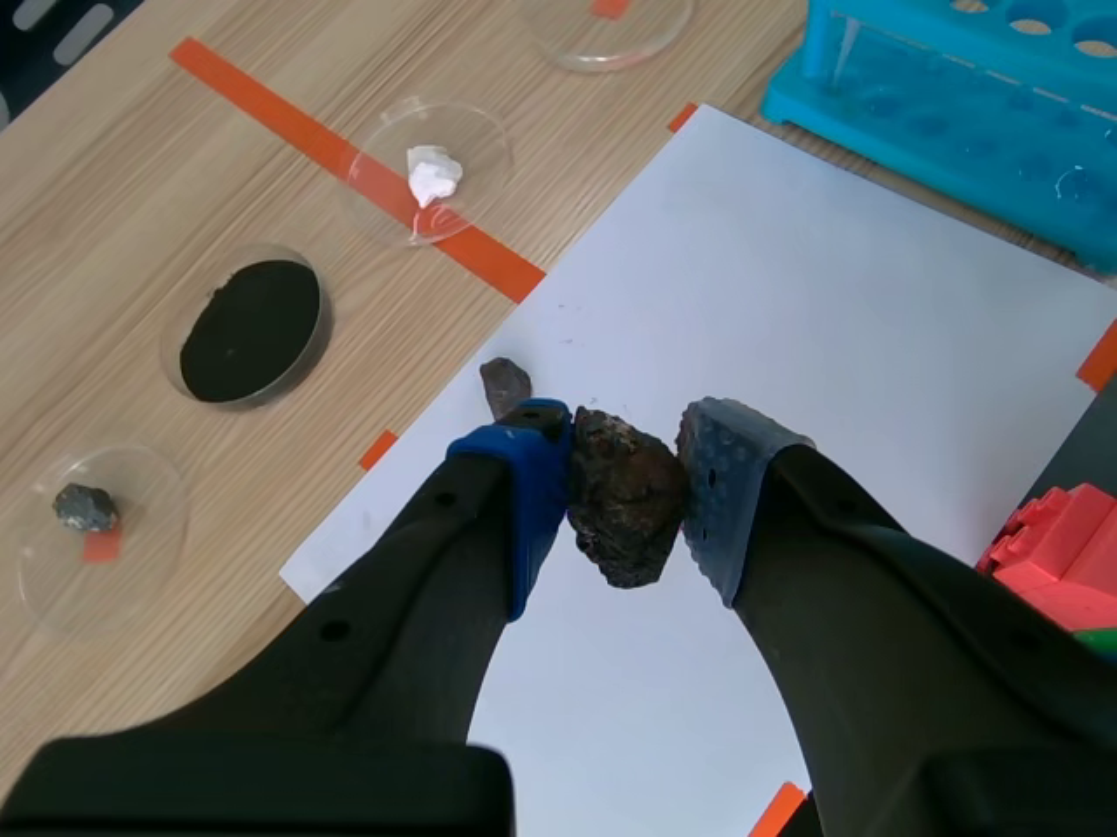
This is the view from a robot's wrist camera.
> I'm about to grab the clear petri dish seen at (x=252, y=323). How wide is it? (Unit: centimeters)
about 9.5 centimetres
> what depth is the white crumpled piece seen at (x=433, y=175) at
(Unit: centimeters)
about 33.8 centimetres
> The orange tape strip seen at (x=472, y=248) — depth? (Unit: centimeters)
about 33.4 centimetres
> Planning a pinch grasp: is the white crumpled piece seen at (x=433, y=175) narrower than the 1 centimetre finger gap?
no
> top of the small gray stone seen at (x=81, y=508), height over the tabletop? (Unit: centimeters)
about 2.2 centimetres
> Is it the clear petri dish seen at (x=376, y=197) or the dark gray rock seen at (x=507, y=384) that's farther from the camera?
the clear petri dish
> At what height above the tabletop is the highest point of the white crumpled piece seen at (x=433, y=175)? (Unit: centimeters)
about 1.7 centimetres
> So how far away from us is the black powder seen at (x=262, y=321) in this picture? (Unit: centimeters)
about 34.1 centimetres
